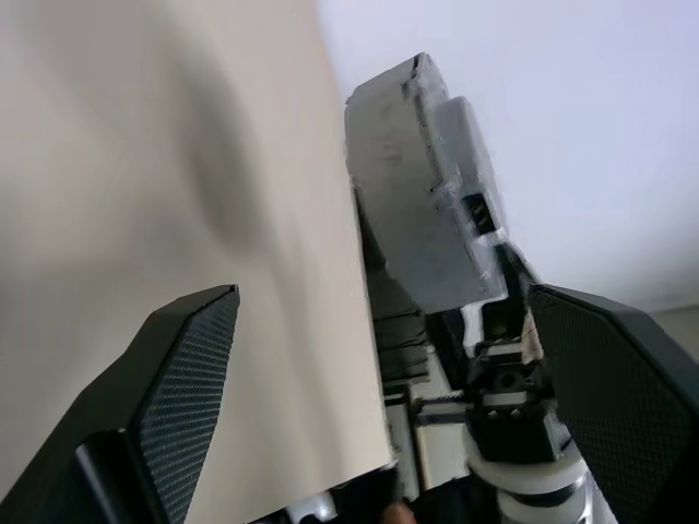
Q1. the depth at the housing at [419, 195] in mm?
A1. Estimated at 108 mm.

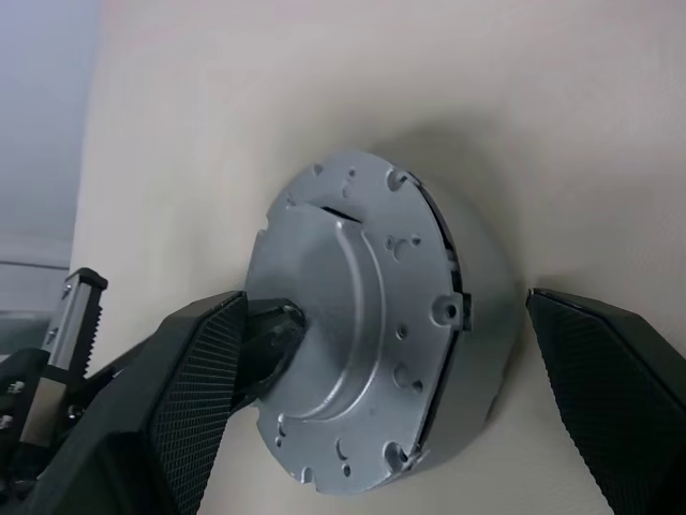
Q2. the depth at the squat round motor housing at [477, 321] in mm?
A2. Estimated at 87 mm.

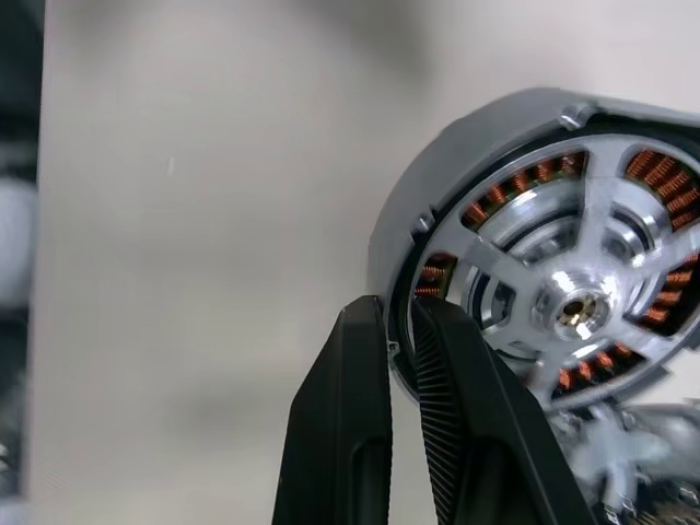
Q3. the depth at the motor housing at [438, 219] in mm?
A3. Estimated at 84 mm.

